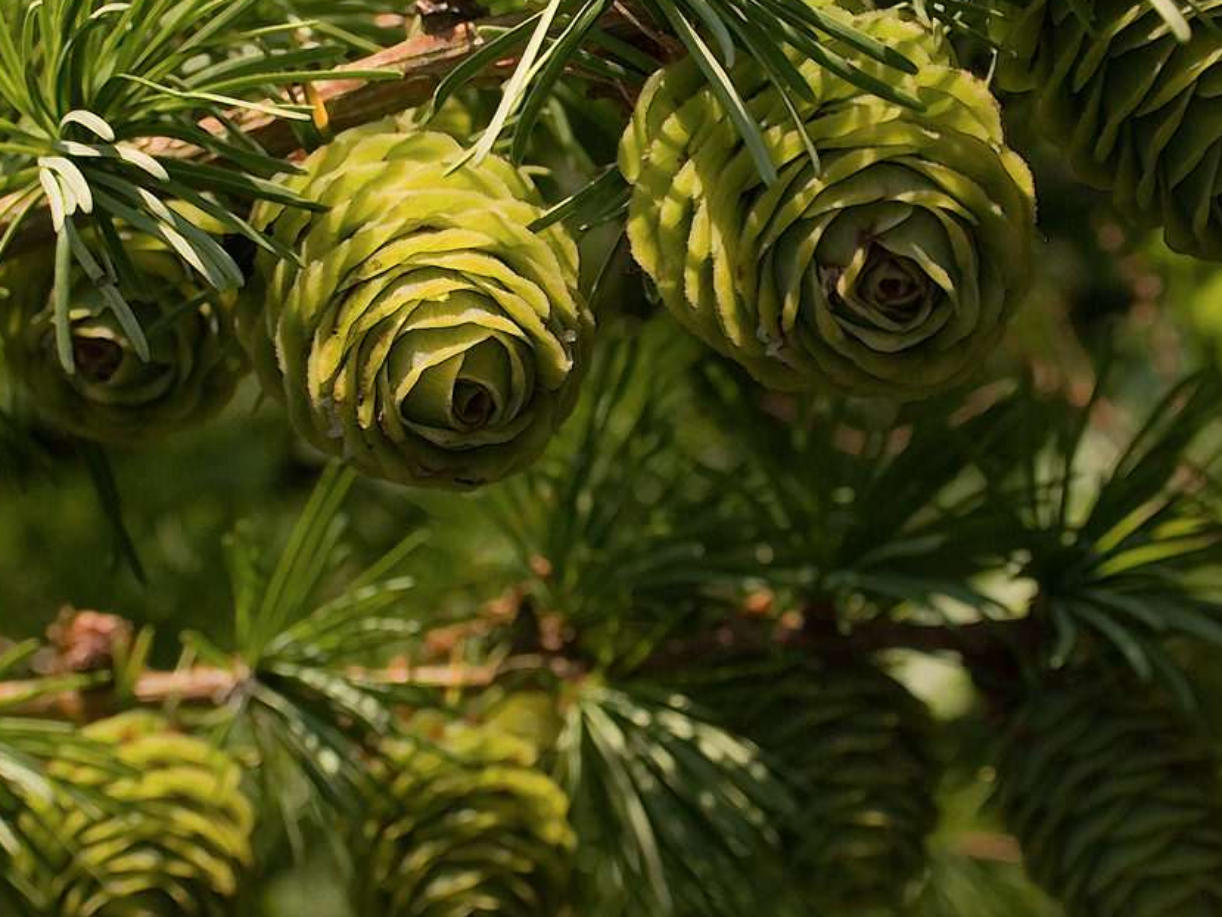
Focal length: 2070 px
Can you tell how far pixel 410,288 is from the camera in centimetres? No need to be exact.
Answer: around 12 centimeters
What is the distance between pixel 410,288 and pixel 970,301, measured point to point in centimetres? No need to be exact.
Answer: around 3 centimeters
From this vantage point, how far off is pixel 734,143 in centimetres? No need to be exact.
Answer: around 11 centimeters
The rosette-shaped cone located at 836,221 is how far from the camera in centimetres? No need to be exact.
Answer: around 11 centimeters
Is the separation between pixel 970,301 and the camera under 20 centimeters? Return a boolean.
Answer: true
